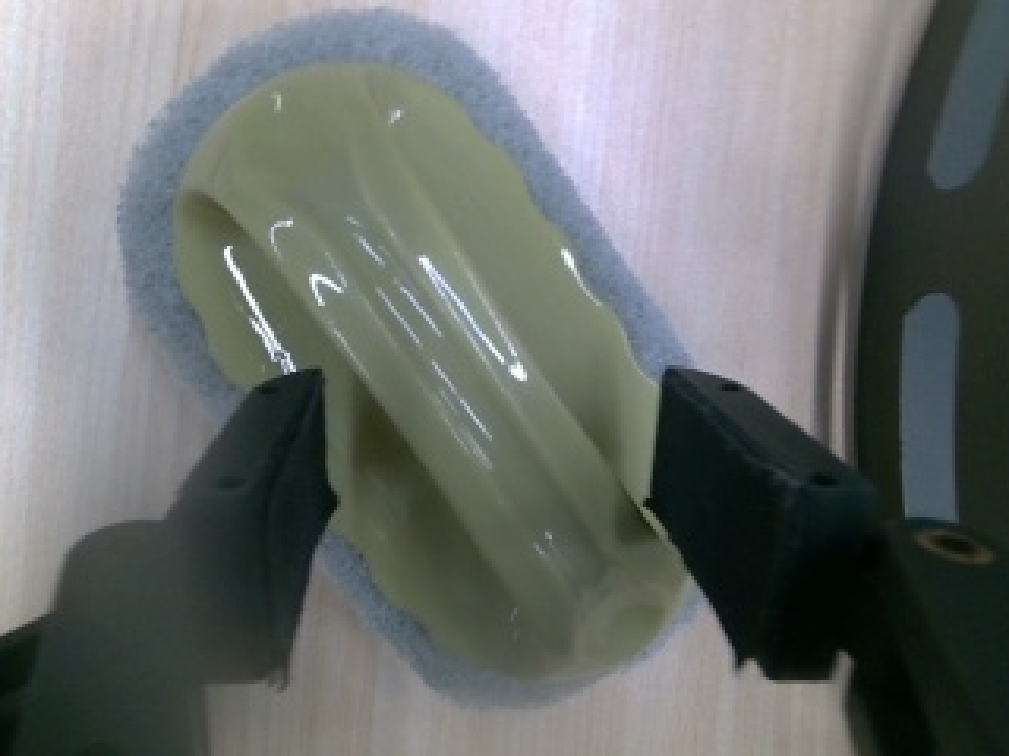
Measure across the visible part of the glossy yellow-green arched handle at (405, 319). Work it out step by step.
True span ≈ 10.6 cm
Edge pixels: (247, 99), (642, 646)
Apparent span = √((642 - 247)² + (646 - 99)²) = 675 px
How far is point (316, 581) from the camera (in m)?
0.15
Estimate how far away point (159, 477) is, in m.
0.14
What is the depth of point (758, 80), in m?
0.15
